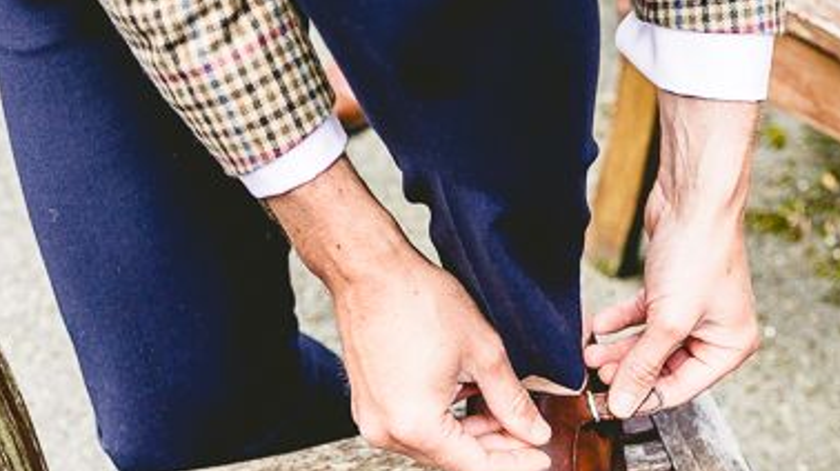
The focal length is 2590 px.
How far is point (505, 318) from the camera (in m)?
1.447
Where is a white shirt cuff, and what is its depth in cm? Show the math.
Position in the image: (698, 58)
Edges: (618, 43), (767, 74)
Size in the image = √((767 − 618)² + (74 − 43)²) = 152 px
Real size ≈ 8.8 cm
Distance from the camera = focal length × real size / size in the image = 2590 × 8.8 / 152 = 149.9 cm
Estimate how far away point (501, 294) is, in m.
1.426
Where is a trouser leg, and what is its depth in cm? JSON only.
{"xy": [141, 227], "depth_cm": 161.0}
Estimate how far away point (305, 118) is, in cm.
137.3
